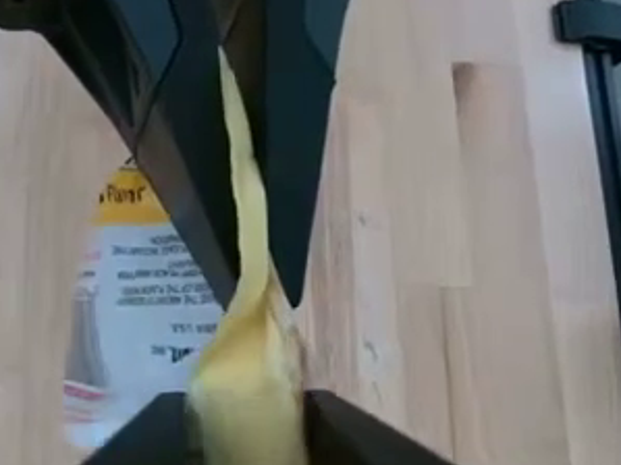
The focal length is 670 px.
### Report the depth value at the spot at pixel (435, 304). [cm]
37.0 cm.

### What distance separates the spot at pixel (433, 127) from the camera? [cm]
Maybe 39.8 cm.

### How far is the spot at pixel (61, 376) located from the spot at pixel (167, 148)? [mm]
Roughly 221 mm in a straight line.

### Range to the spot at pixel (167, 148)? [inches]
4.0 in, roughly.

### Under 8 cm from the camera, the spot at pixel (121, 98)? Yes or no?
no

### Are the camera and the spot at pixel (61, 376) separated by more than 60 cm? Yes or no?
no

